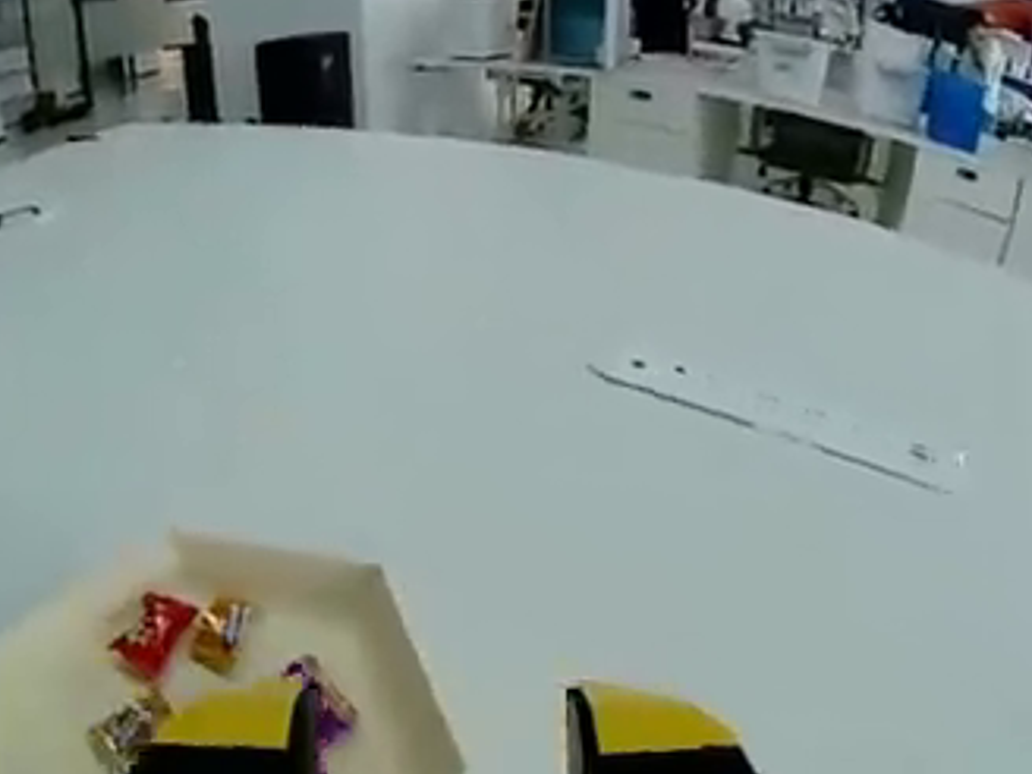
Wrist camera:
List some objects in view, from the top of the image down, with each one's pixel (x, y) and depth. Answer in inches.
blue box: [954, 102]; 61.0 in
white drawer cabinet: [652, 124]; 84.2 in
black office chair: [803, 162]; 107.5 in
white drawer cabinet: [939, 177]; 63.5 in
white power strip: [778, 413]; 17.1 in
red candy: [152, 640]; 10.7 in
gold wrapped candy: [218, 640]; 10.8 in
purple candy: [335, 718]; 9.8 in

